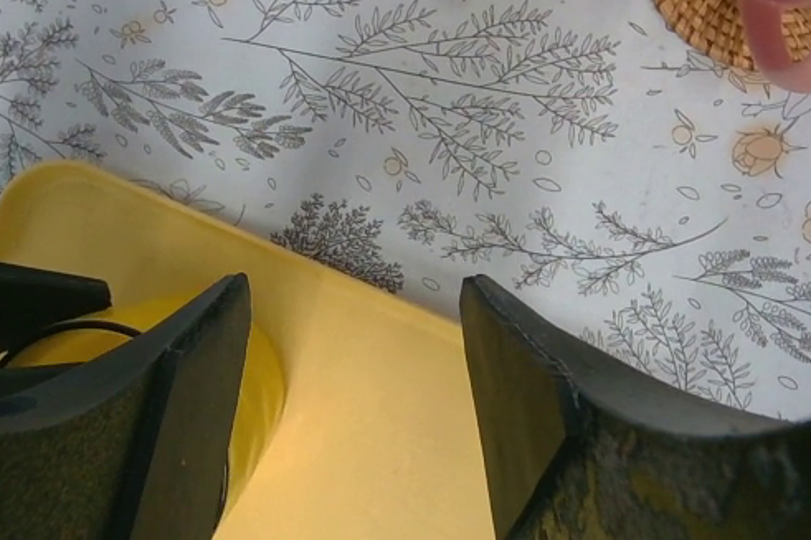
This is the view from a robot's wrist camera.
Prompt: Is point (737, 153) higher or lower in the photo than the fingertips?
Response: In the photo, point (737, 153) appears higher than the fingertips.

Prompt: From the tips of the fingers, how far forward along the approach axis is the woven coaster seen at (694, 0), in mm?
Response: 143 mm more.

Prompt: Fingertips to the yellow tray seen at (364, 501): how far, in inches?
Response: 6.5 in from the fingertips.

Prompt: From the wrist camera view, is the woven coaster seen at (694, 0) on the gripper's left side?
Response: No

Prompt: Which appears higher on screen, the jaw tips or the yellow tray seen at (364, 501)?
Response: In the photo, the jaw tips appear higher than the yellow tray seen at (364, 501).

